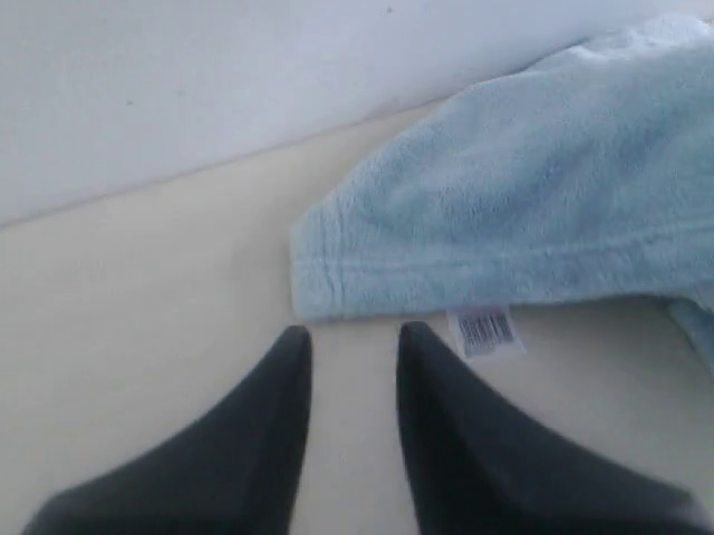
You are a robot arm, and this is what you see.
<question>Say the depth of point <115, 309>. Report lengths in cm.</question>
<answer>21.6 centimetres</answer>
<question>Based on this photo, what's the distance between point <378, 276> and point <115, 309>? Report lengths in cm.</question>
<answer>10.5 centimetres</answer>
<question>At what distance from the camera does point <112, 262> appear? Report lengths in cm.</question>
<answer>22.7 centimetres</answer>
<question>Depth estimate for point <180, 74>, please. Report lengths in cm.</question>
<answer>20.9 centimetres</answer>
